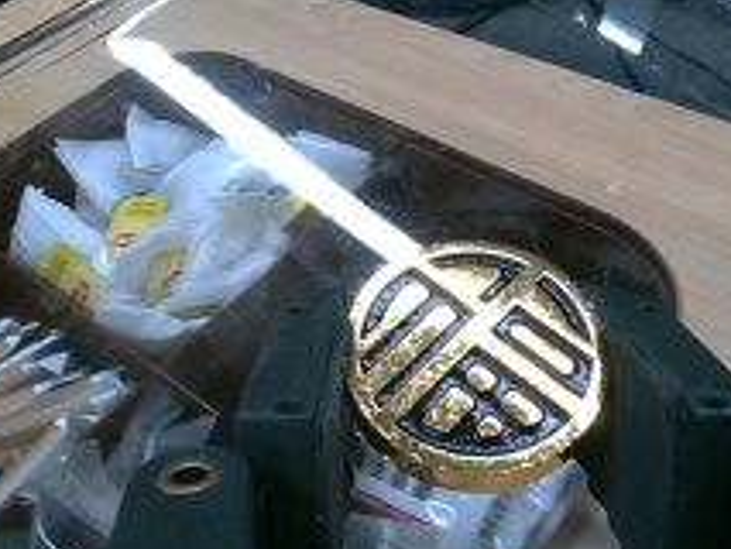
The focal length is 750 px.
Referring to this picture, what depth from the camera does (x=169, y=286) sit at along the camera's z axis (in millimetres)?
267

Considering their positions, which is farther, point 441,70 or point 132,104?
point 441,70

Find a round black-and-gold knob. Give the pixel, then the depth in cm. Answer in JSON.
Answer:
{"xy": [475, 365], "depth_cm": 8.9}

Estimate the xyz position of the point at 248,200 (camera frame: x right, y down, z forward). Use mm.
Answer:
(-43, -27, 281)

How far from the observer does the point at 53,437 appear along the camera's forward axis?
22.1cm

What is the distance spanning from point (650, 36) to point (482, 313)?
1.605 metres

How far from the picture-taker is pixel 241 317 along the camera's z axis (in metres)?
0.257

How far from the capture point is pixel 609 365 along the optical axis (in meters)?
0.087

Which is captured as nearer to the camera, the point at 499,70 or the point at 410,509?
the point at 410,509

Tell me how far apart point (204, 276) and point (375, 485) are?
0.099 meters

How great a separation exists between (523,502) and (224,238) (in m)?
0.144

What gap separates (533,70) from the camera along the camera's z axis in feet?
1.331

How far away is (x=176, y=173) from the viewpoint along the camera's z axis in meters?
0.308

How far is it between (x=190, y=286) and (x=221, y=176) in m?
0.050

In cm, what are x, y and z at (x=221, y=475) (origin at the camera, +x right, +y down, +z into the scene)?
(-1.3, 1.8, 6.8)

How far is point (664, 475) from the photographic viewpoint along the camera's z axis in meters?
0.072

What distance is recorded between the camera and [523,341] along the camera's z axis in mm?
90

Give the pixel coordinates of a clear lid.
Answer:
(241, 138)

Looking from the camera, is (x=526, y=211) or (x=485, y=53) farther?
(x=485, y=53)
